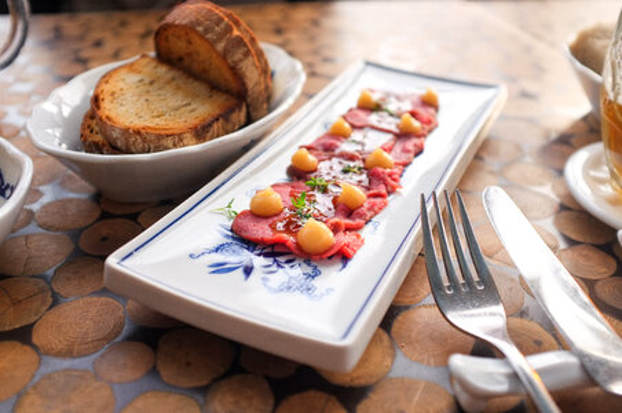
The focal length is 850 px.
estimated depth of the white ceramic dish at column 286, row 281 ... 0.524 meters
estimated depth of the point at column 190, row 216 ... 0.571 meters
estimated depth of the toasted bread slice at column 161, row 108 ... 0.678 meters
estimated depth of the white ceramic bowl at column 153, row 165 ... 0.602 meters
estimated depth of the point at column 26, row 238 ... 0.596 meters
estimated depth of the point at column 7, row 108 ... 0.763 meters
